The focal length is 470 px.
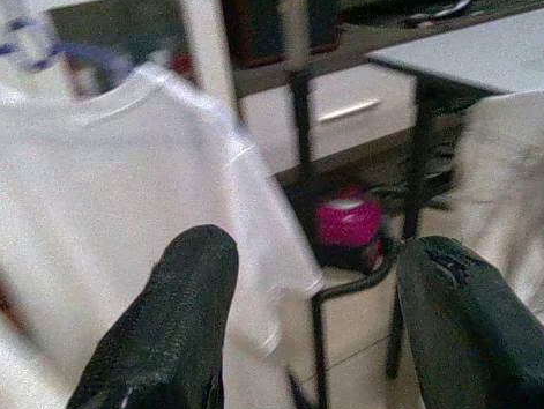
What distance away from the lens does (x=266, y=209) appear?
0.422m

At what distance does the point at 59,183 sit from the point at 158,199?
10.1 cm

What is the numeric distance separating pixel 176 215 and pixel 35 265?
18.9cm

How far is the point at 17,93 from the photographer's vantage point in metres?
0.420

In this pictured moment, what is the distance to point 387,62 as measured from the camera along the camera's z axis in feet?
2.208

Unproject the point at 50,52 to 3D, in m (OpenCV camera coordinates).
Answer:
(-0.209, -0.143, 0.447)

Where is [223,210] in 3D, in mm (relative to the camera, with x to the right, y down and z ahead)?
(-42, 6, 411)

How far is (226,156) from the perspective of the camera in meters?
0.387

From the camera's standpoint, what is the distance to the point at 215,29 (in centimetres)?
84.4

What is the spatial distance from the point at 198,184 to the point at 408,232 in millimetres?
484

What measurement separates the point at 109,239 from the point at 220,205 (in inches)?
5.44

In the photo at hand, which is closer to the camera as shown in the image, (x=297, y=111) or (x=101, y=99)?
(x=101, y=99)

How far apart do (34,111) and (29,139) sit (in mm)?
30

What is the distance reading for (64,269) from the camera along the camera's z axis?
0.504 meters

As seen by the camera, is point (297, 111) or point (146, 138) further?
point (297, 111)

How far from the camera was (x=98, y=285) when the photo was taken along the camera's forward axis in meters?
0.505

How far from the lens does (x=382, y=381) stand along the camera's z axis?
0.962 m

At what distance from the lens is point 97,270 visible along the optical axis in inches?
19.51

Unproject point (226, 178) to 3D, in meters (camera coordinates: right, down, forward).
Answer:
(-0.038, -0.022, 0.395)

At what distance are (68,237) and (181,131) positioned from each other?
186mm
